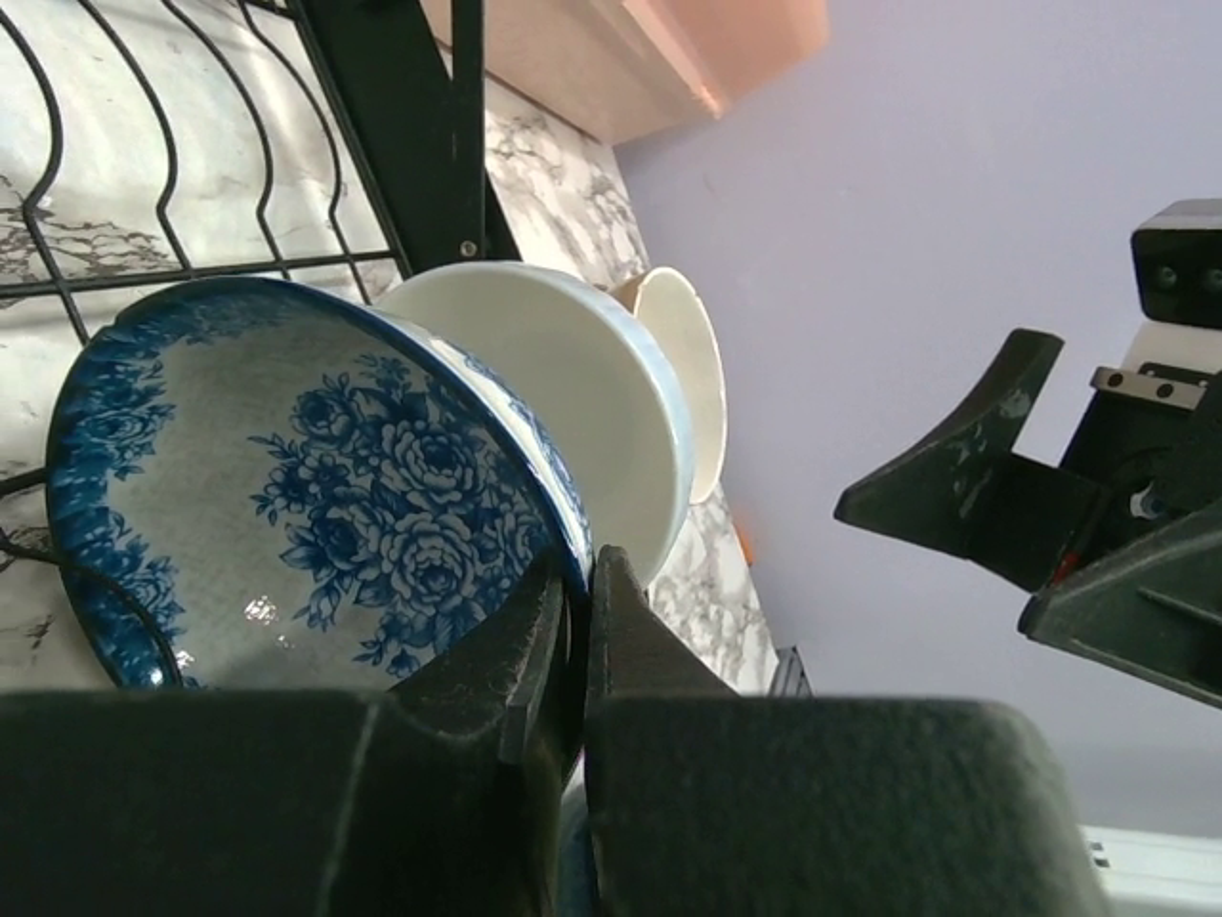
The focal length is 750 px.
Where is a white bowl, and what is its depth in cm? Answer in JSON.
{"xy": [592, 373], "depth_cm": 20.6}
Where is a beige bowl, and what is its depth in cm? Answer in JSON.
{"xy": [663, 300], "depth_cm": 38.4}
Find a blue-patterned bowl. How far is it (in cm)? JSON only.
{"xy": [294, 478], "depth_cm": 16.6}
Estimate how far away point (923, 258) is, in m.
0.69
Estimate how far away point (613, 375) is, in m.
0.20
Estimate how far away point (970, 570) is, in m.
0.74
